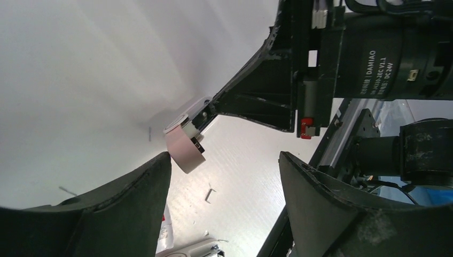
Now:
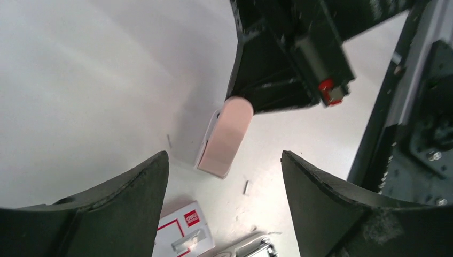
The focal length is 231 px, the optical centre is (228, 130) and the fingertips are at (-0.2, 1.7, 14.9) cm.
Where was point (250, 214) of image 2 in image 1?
[207, 220]
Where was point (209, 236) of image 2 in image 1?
[171, 235]
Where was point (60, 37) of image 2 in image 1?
out of view
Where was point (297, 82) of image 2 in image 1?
[287, 108]
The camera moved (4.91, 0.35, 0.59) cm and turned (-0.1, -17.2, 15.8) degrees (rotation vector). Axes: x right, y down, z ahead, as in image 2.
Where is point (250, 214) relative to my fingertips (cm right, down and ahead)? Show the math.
In image 1: (207, 220)
Lens distortion: small
Without the rotation = (207, 220) rotated by (0.1, 17.2, -15.8) degrees = (303, 215)
Shift in x = 303 - 250 = 53 px
Pixels from centre = 303 - 228 = 75 px
Depth = (focal length * move right - pixels from centre * move ahead) / shift = (231 * 4.91 - 75 * 0.59) / 53 = (1134.21 - 44.25) / 53 = 1089.96 / 53 = 20.6 cm
Right of the camera = (x - centre x) * depth / focal length = (250 - 228) * 20.6 / 231 = 2.0 cm
Down from the camera = (y - centre y) * depth / focal length = (214 - 130) * 20.6 / 231 = 7.5 cm
Offset = (right, down, depth) - fingertips = (2.0, 7.5, 20.6) - (-0.2, 1.7, 14.9) = (2.2, 5.8, 5.7) cm
Between the fingers? no
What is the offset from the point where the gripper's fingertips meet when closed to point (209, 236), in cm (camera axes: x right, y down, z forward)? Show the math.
In image 1: (171, 235)
Lens distortion: small
Without the rotation = (171, 235) rotated by (0.1, 17.2, -15.8) degrees = (271, 235)
Shift in x = 271 - 209 = 62 px
Pixels from centre = 271 - 228 = 43 px
Depth = (focal length * move right - pixels from centre * move ahead) / shift = (231 * 4.91 - 43 * 0.59) / 62 = (1134.21 - 25.37) / 62 = 1108.84 / 62 = 17.9 cm
Right of the camera = (x - centre x) * depth / focal length = (209 - 228) * 17.9 / 231 = -1.5 cm
Down from the camera = (y - centre y) * depth / focal length = (236 - 130) * 17.9 / 231 = 8.2 cm
Offset = (right, down, depth) - fingertips = (-1.5, 8.2, 17.9) - (-0.2, 1.7, 14.9) = (-1.3, 6.5, 3.0) cm
Between the fingers? no
